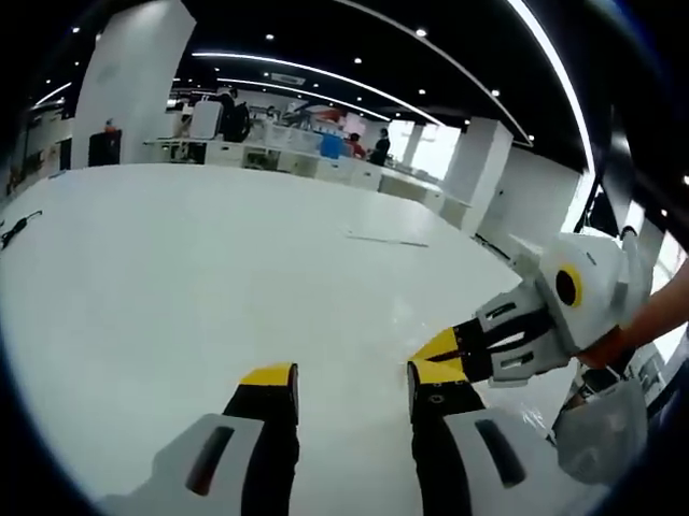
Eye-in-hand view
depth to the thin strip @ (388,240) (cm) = 61.0
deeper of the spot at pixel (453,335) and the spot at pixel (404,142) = spot at pixel (404,142)
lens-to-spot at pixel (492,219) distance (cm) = 447.5
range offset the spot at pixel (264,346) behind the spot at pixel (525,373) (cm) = 11.3
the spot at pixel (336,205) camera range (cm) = 74.8
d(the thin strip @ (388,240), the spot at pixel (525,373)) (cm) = 51.9
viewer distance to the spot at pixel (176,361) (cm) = 15.8
